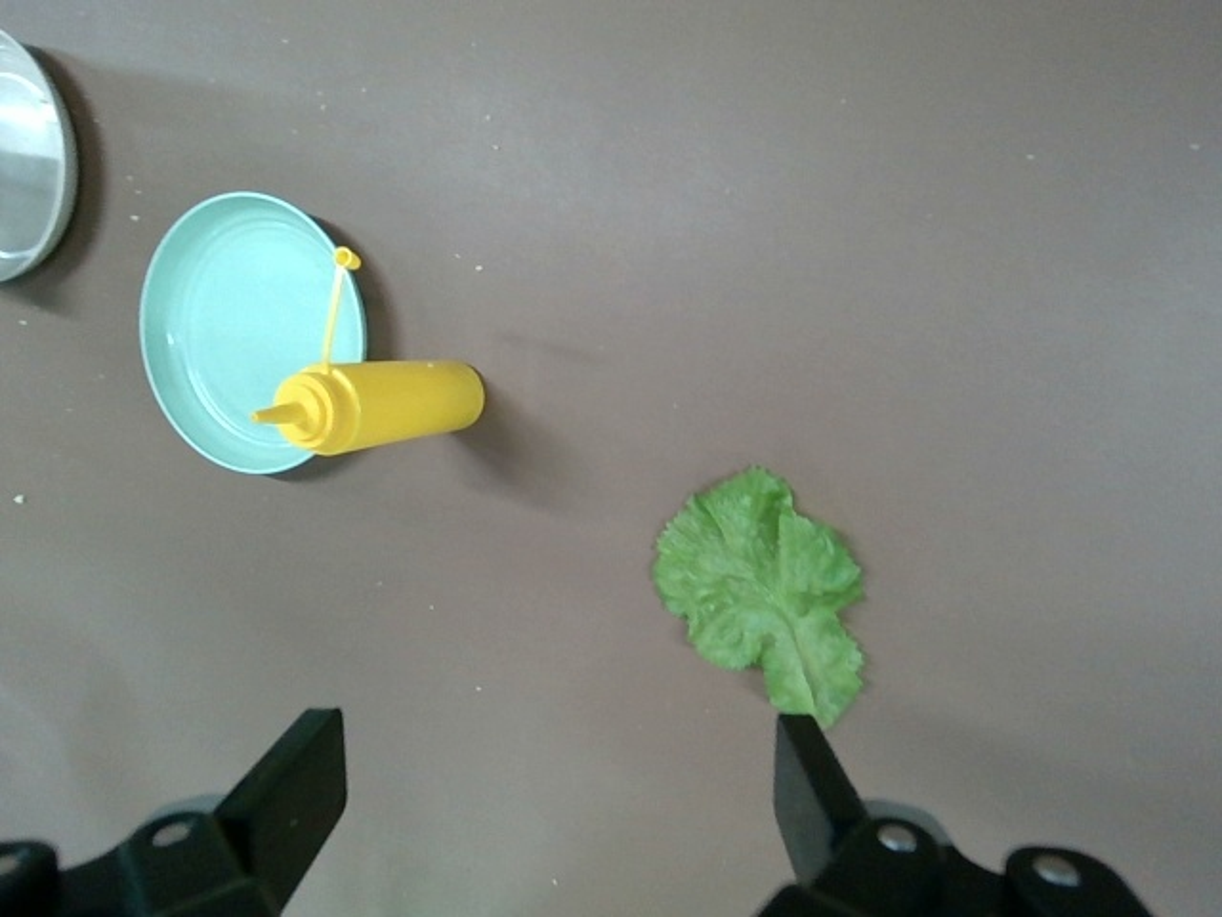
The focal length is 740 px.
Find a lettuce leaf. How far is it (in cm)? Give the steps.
Location: (760, 581)
Endpoints: (684, 507), (859, 689)
Apparent size = sqrt((859 - 684)^2 + (689 - 507)^2) = 252 px
Physical size ≈ 15.0 cm
Depth = focal length * physical size / apparent size = 740 * 15.0 / 252 = 44.0 cm
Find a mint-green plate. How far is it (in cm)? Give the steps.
Location: (235, 300)
Endpoints: (216, 463), (248, 194)
Apparent size = sqrt((248 - 216)^2 + (463 - 194)^2) = 271 px
Physical size ≈ 19.6 cm
Depth = focal length * physical size / apparent size = 740 * 19.6 / 271 = 53.5 cm
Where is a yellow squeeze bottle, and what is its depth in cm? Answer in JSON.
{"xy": [333, 409], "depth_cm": 36.2}
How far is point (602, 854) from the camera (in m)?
0.52
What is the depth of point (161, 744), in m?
0.64
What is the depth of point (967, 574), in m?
0.42
